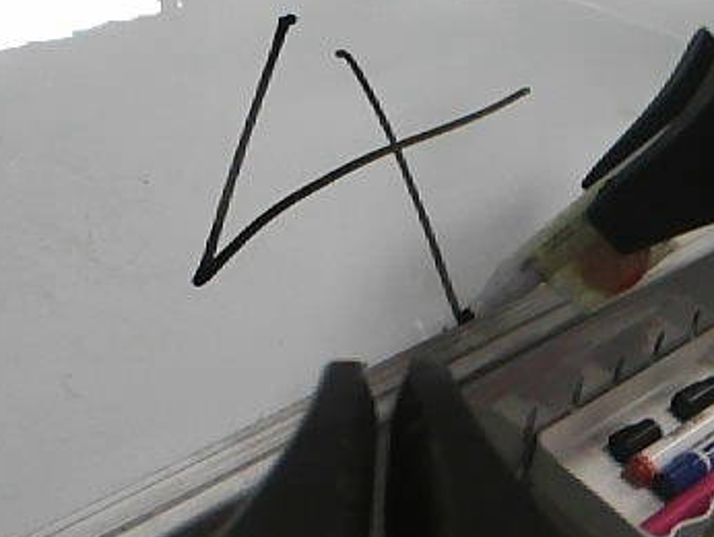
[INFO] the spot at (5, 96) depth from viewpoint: 12.8 in
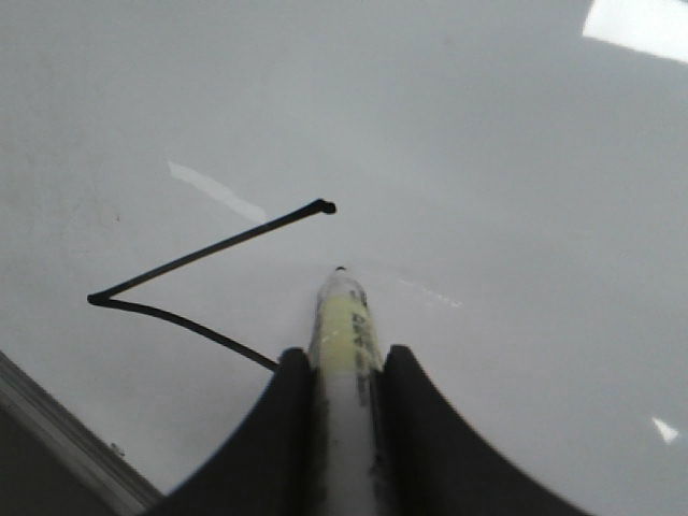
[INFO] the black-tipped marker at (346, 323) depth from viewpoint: 4.1 in
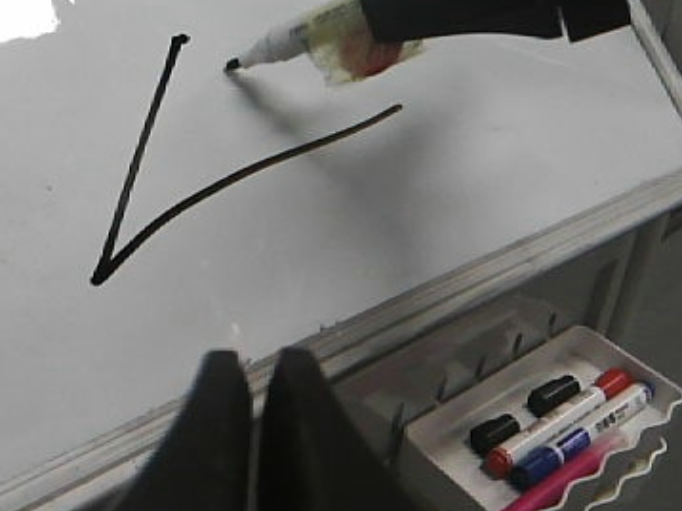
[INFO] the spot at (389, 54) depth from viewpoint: 15.1 in
